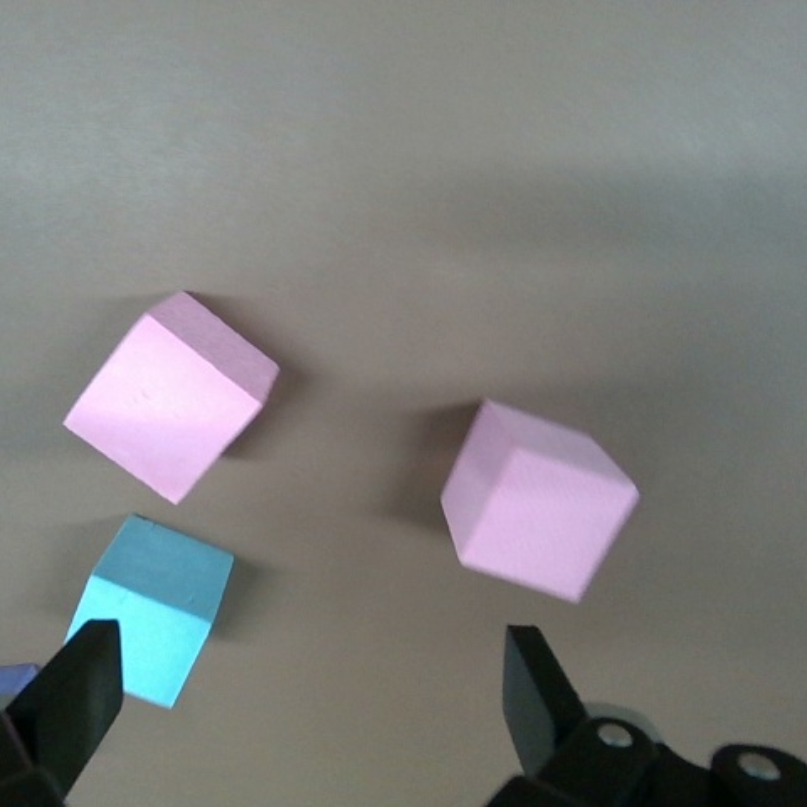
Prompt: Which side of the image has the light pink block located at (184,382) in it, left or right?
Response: left

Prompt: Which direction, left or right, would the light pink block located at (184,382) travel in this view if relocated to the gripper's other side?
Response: right

